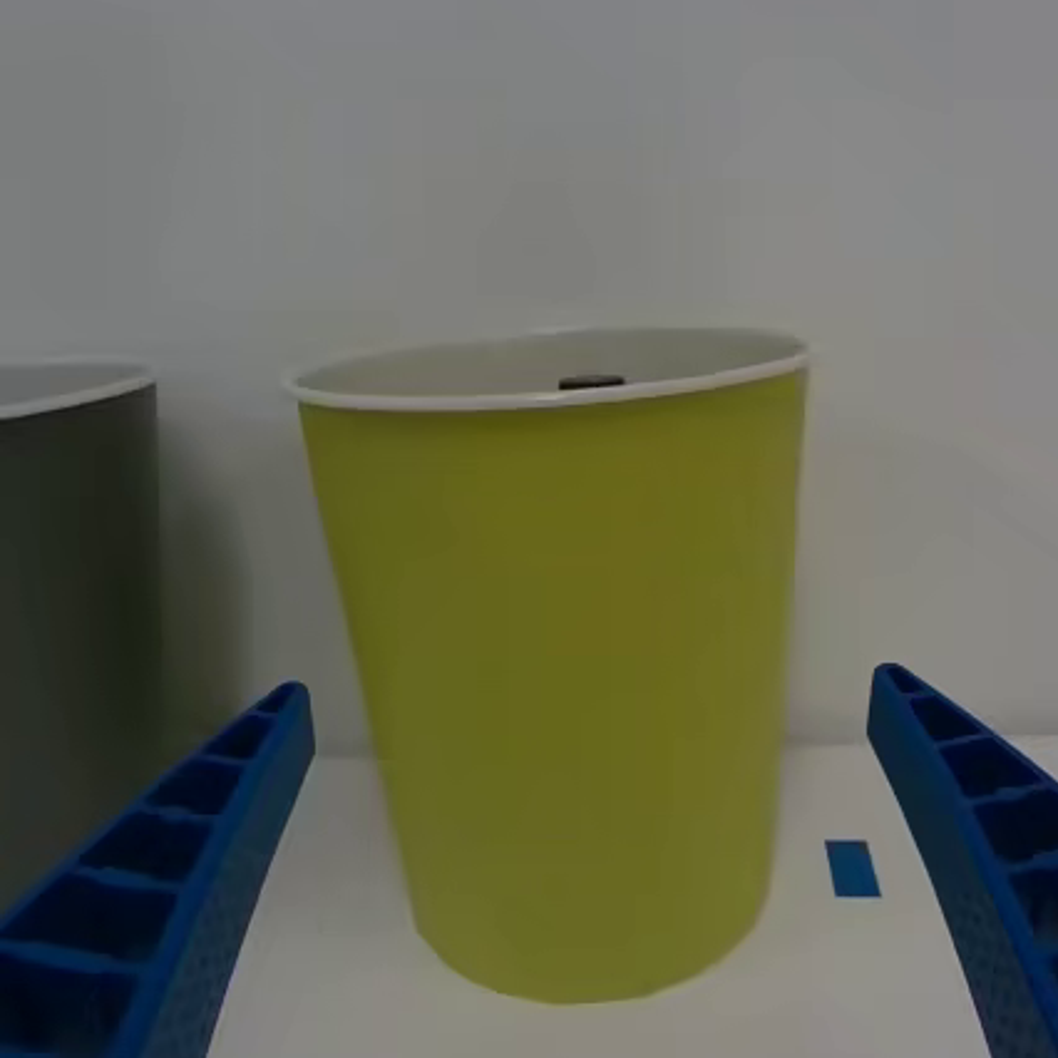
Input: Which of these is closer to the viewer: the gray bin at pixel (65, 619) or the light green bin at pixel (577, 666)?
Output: the light green bin
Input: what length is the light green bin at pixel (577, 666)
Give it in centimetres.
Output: 27.5 centimetres
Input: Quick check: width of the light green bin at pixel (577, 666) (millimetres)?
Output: 164 millimetres
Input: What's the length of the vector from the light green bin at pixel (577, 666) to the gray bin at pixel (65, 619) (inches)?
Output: 8.1 inches
